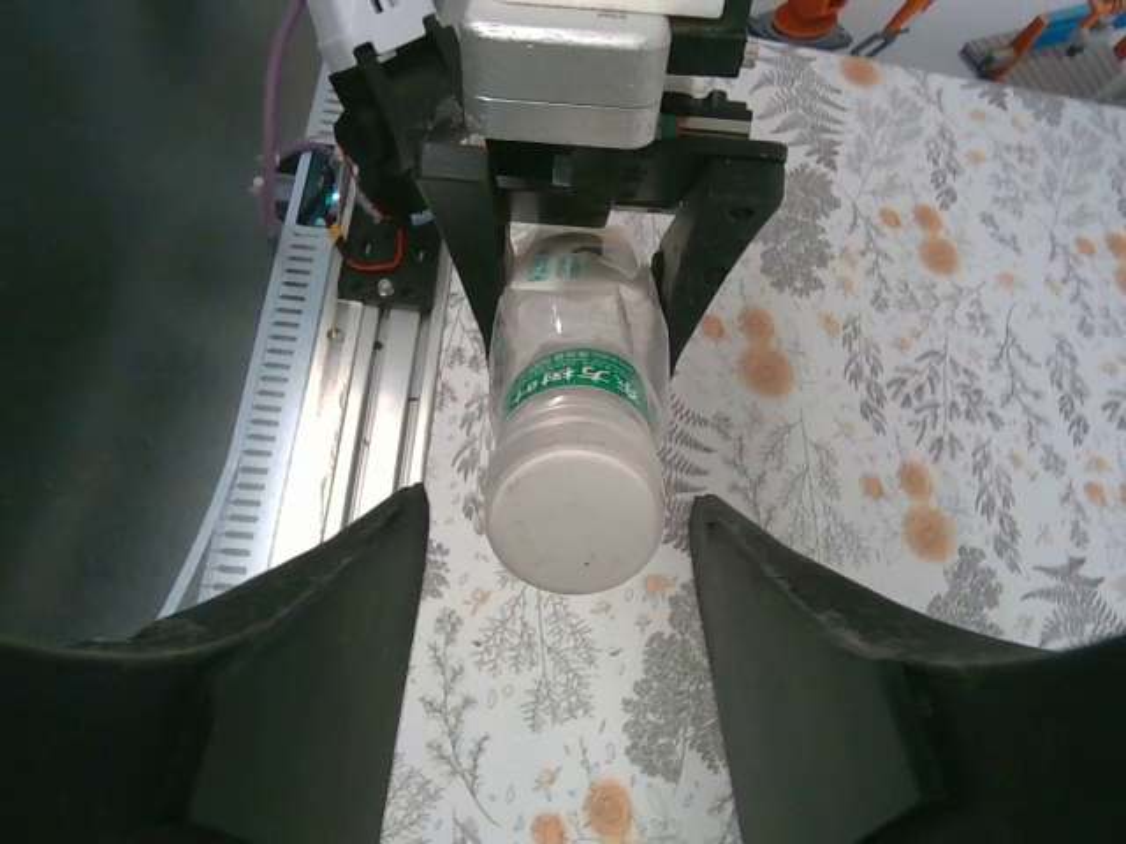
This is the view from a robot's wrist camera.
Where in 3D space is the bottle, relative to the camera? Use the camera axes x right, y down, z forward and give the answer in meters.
(0.004, -0.024, 0.194)
